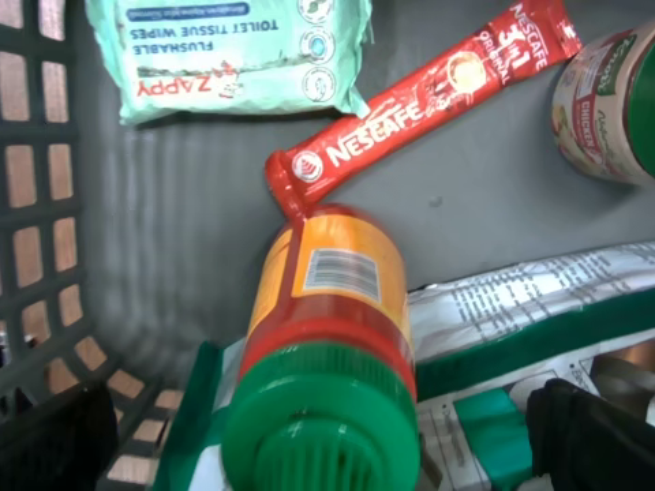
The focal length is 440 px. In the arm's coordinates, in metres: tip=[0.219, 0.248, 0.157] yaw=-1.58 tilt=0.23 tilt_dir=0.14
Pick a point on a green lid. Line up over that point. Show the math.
Green lid: pixel (322, 428)
Spot straight below the gripper: (324, 403)
Gap right in the image: about 0.000 m
Gap up in the image: about -0.004 m
Image right, in the arm's axes = (cos(yaw), sin(yaw)) = (cos(-1.58), sin(-1.58)) = (-0.009, -1.000)
Image up, in the arm's axes = (-sin(yaw), cos(yaw)) = (1.000, -0.009)
Move = gap right * image right + gap up * image up = 0.000 * (-0.009, -1.000) + (-0.004) * (1.000, -0.009) = (-0.004, 0.000) m
New position = tip + move = (0.219, 0.248) + (-0.004, 0.000) = (0.215, 0.248) m
Distance to move = sqrt((-0.004)^2 + 0.000^2) = 0.004 m
Lined up before the move (within 0.02 m)? 0.004 < 0.02, so yes
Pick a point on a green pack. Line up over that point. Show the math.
Green pack: pixel (259, 56)
Spot straight below the gripper: (324, 403)
Gap right in the image: about -0.032 m
Gap up in the image: about 0.089 m
Image right, in the arm's axes = (cos(yaw), sin(yaw)) = (cos(-1.58), sin(-1.58)) = (-0.009, -1.000)
Image up, in the arm's axes = (-sin(yaw), cos(yaw)) = (1.000, -0.009)
Move = gap right * image right + gap up * image up = -0.032 * (-0.009, -1.000) + 0.089 * (1.000, -0.009) = (0.089, 0.031) m
New position = tip + move = (0.219, 0.248) + (0.089, 0.031) = (0.308, 0.279) m
Distance to move = sqrt(0.089^2 + 0.031^2) = 0.094 m
Lined up before the move (within 0.02 m)? 0.094 >= 0.02, so no
